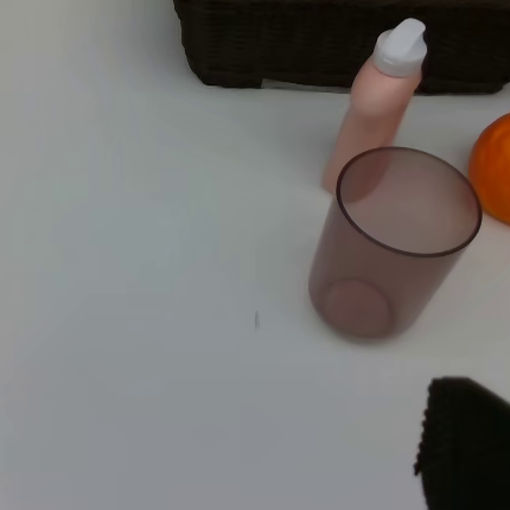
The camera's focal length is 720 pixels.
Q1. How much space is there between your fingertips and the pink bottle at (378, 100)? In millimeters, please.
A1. 322 millimeters away.

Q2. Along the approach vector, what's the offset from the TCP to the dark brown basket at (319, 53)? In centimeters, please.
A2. The dark brown basket at (319, 53) is 39.7 centimeters ahead.

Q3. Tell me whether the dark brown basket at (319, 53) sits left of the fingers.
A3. No

